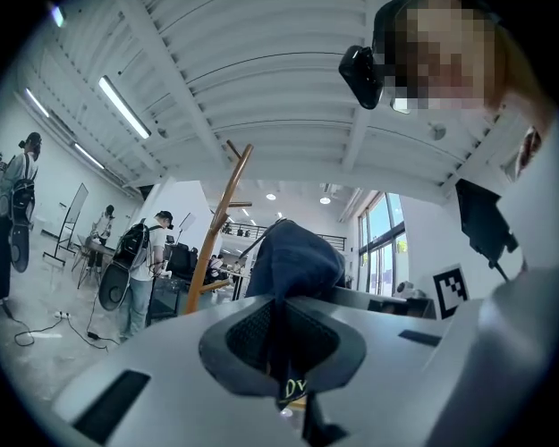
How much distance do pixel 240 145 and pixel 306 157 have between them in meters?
1.060

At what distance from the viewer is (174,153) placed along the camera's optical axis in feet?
7.069

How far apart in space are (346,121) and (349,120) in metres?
0.034

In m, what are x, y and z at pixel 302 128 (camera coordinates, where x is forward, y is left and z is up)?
(1.527, -0.302, 1.231)

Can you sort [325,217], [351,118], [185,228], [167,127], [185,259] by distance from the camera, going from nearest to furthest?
[351,118]
[167,127]
[185,228]
[185,259]
[325,217]

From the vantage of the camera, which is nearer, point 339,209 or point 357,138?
point 357,138

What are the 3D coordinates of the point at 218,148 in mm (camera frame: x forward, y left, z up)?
(1913, 976, 1212)

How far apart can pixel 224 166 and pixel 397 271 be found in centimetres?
506.7

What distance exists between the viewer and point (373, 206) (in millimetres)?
5150

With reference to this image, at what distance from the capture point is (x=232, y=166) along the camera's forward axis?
222.7cm

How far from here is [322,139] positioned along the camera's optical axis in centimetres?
161.4

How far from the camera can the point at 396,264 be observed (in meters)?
3.159

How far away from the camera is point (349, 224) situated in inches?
263.74

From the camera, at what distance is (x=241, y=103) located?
1.300 metres

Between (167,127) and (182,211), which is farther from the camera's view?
(182,211)

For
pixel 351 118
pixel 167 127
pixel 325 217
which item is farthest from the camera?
pixel 325 217

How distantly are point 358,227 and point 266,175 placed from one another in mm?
6004

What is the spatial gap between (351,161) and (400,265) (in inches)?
142.21

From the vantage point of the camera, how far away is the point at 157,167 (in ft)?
8.018

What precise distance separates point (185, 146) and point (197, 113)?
0.927 m

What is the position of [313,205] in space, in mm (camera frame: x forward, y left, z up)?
(6628, -1701, 921)

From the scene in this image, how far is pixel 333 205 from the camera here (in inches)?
261.78

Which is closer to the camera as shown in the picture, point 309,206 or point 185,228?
point 185,228
